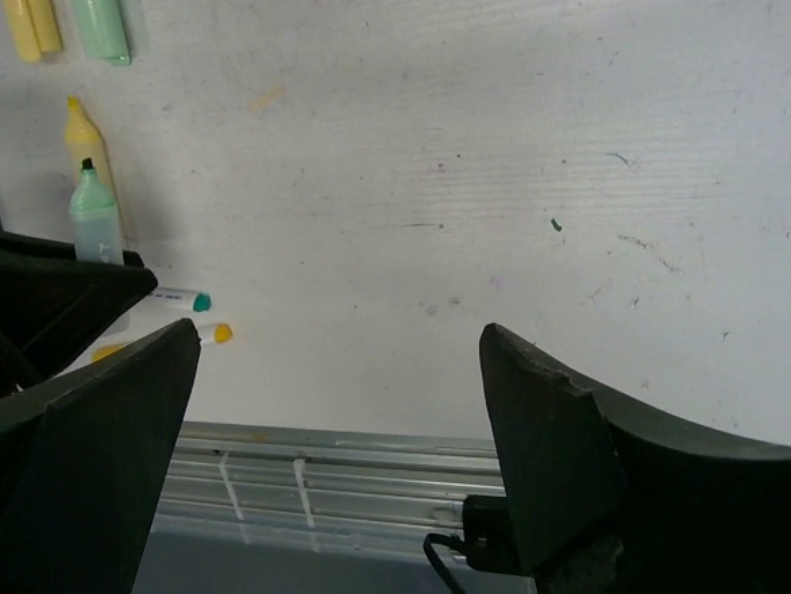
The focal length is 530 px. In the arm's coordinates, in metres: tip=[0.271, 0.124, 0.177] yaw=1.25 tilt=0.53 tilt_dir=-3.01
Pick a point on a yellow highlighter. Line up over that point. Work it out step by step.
Yellow highlighter: at (213, 334)
Going straight down, the gripper lands at: (423, 192)
Gap right in the picture ~ -0.137 m
Gap up in the picture ~ -0.107 m
Picture right, in the arm's axes = (cos(yaw), sin(yaw)) = (cos(1.25), sin(1.25)) = (0.315, 0.949)
Picture up, in the arm's axes = (-sin(yaw), cos(yaw)) = (-0.949, 0.315)
Move = gap right * picture right + gap up * picture up = -0.137 * (0.315, 0.949) + (-0.107) * (-0.949, 0.315) = (0.058, -0.164) m
Goal = tip + move = (0.271, 0.124) + (0.058, -0.164) = (0.329, -0.040) m
Distance to move = sqrt(0.058**2 + (-0.164)**2) = 0.174 m
Lined up to begin with (within 0.02 m)? 0.174 >= 0.02, so no
